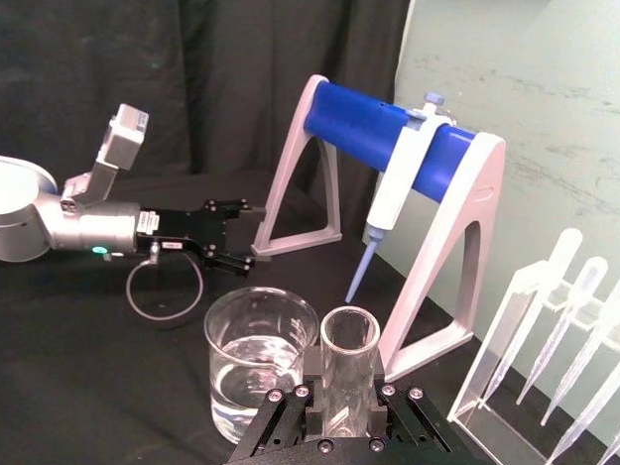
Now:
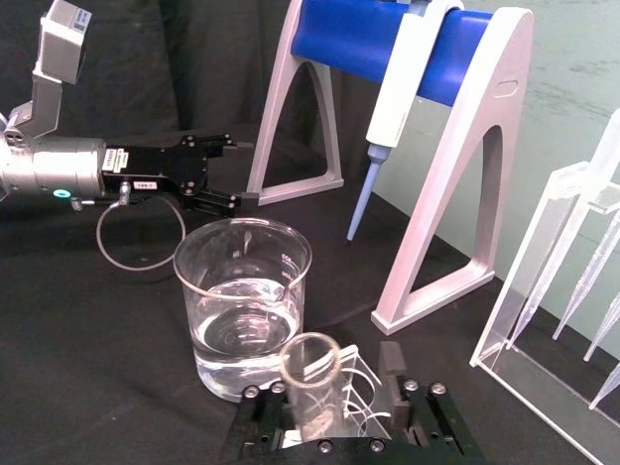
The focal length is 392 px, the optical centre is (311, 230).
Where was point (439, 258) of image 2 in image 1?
[427, 316]
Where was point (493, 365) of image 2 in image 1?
[467, 422]
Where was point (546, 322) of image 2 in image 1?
[515, 382]
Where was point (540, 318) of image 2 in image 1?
[510, 378]
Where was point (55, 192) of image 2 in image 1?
[93, 249]
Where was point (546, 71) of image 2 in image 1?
[526, 148]
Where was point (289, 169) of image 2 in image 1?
[293, 220]
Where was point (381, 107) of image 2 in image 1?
[381, 198]
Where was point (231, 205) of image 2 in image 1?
[246, 267]
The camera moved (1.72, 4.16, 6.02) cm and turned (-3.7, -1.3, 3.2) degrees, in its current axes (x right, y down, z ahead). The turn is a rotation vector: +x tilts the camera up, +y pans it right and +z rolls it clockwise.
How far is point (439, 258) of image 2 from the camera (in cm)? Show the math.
In image 1: (427, 316)
Lens distortion: small
Without the rotation = (427, 316) rotated by (3.7, 1.3, -3.2) degrees = (439, 284)
Parallax in y = 284 - 258 = 26 px
Pixels from centre = 284 - 230 = 54 px
Depth = (focal length × move down - pixels from centre × move ahead) / parallax = (392 × 4.16 - 54 × 6.02) / 26 = (1630.72 - 325.08) / 26 = 1305.64 / 26 = 50.2 cm
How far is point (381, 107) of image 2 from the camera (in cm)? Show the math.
In image 1: (381, 198)
Lens distortion: small
Without the rotation = (381, 198) rotated by (3.7, 1.3, -3.2) degrees = (388, 168)
Parallax in y = 168 - 107 = 61 px
Pixels from centre = 168 - 230 = -62 px
Depth = (focal length × move down - pixels from centre × move ahead) / parallax = (392 × 4.16 - (-62) × 6.02) / 61 = (1630.72 - (-373.24)) / 61 = 2003.96 / 61 = 32.9 cm
